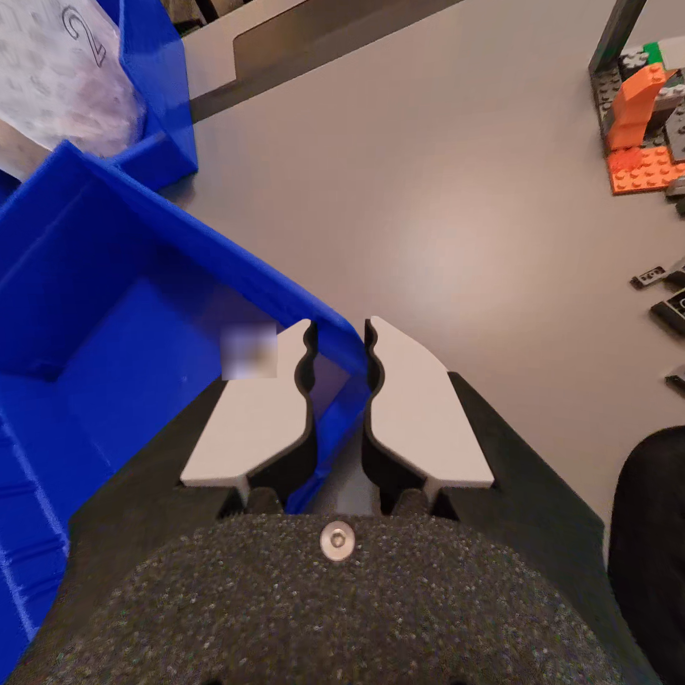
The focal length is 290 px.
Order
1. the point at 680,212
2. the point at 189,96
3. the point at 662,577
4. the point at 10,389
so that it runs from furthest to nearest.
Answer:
the point at 189,96
the point at 10,389
the point at 680,212
the point at 662,577

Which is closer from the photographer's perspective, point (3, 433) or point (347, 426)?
point (347, 426)

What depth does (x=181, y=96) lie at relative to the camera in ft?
1.138

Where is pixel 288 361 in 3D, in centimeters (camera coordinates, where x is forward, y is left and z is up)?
(9.8, 1.8, -0.7)

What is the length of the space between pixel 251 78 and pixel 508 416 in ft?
1.515

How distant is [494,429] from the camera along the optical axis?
0.075 metres

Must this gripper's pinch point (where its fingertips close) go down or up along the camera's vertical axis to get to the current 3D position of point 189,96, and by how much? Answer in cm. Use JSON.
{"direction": "up", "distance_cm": 31.1}

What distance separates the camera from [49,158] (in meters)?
0.215

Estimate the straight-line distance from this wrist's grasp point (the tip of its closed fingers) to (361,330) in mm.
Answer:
79

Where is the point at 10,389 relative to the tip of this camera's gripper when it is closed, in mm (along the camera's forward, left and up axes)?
(112, 294, -51)

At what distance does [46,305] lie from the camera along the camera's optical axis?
26.3cm

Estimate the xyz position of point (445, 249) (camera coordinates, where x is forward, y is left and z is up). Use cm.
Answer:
(22.3, -8.0, 7.2)

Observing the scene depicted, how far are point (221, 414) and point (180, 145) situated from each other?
0.338m

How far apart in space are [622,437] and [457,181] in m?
0.210

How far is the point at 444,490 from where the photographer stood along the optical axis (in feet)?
0.202

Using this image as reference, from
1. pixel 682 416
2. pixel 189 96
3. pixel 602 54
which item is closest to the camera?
pixel 682 416

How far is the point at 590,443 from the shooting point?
164mm

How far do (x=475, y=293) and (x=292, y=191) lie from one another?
0.654ft

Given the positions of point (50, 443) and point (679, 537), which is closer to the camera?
point (679, 537)

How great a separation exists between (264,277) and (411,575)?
5.15 inches

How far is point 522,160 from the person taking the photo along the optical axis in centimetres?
22.6

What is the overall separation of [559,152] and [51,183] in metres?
0.392

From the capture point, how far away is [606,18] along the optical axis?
0.243 meters

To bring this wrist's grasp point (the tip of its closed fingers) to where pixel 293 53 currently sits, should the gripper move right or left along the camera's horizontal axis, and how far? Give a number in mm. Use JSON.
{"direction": "left", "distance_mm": 58}

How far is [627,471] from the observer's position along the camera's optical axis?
152mm

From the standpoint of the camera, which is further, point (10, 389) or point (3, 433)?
point (10, 389)

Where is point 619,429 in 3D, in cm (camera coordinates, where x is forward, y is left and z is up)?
(16.3, -15.7, -4.9)
